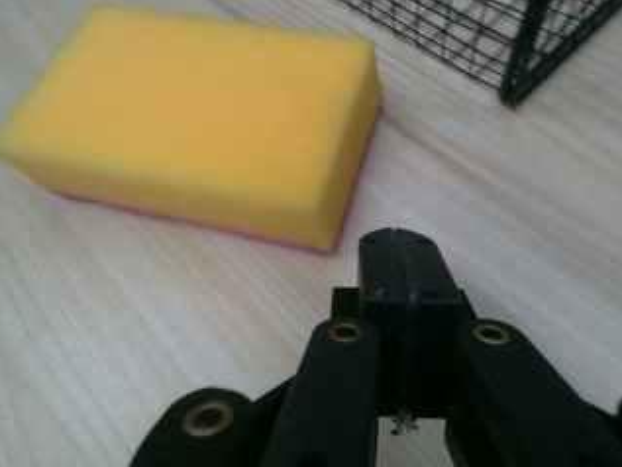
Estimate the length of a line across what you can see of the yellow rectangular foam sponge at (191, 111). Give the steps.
True size ≈ 11.3 cm
Edges: (38, 78), (363, 149)
Size in the image = √((363 − 38)² + (149 − 78)²) = 333 px
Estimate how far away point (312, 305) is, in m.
0.13
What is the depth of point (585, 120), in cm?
15.5
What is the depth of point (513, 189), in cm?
14.4
